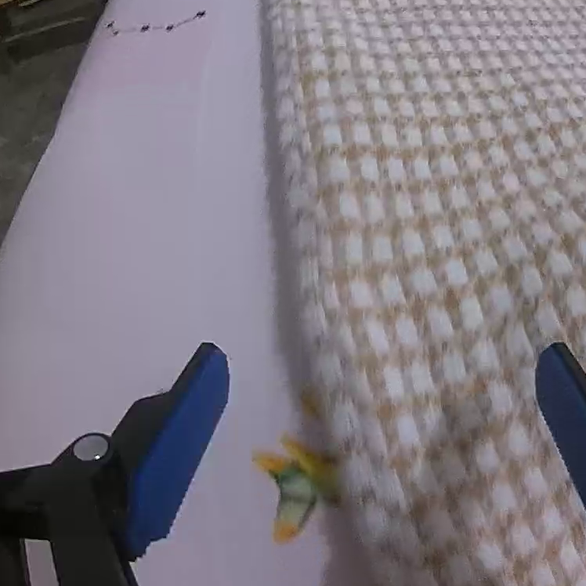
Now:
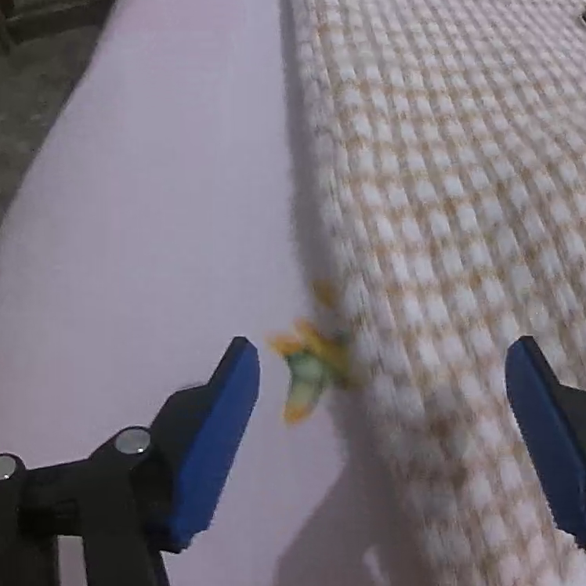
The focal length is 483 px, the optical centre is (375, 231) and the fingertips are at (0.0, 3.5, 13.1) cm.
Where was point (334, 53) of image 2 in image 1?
[318, 107]
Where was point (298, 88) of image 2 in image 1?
[278, 154]
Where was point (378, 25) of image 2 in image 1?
[368, 67]
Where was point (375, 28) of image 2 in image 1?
[365, 71]
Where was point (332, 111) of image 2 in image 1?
[314, 185]
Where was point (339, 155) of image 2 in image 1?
[322, 243]
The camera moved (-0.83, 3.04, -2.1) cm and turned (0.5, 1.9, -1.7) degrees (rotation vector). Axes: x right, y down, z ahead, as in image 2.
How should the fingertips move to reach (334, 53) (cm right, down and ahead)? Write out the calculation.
Same point in image 1: (318, 107)
Lens distortion: too large to triangulate
Depth ≈ 19.6 cm
Right of the camera ≈ -1.7 cm
Down from the camera ≈ -7.6 cm
From the fingertips = (right, down, depth) - fingertips = (-1.7, -7.6, 19.6) - (0.0, 3.5, 13.1) = (-1.7, -11.1, 6.5) cm
If I closed now, would that point be between the fingertips? no
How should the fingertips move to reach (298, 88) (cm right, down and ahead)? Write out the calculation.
Same point in image 1: (278, 154)
Lens distortion: small
Without the rotation = (278, 154) rotated by (-0.5, -1.9, 1.7) degrees = (264, 155)
Shift in y = 155 - 88 = 67 px
Pixels from centre = 155 - 231 = -76 px
Depth = (focal length × move down - pixels from centre × move ahead) / shift = (483 × 3.04 - (-76) × (-2.1)) / 67 = (1468.32 - 159.6) / 67 = 1308.72 / 67 = 19.5 cm
Right of the camera ≈ -3.2 cm
Down from the camera ≈ -6.0 cm
From the fingertips = (right, down, depth) - fingertips = (-3.2, -6.0, 19.5) - (0.0, 3.5, 13.1) = (-3.2, -9.5, 6.4) cm
If I closed now, would that point be between the fingertips? no
